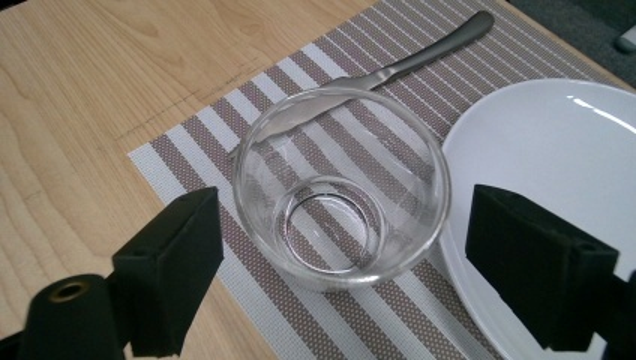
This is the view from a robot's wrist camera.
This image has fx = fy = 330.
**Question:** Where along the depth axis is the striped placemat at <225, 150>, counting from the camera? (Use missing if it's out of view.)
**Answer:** approximately 20.5 cm

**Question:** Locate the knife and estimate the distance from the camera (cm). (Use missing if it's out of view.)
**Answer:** <419, 57>, 23.4 cm

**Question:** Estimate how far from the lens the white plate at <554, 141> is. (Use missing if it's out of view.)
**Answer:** approximately 21.1 cm

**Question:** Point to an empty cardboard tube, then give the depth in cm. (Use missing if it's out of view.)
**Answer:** missing

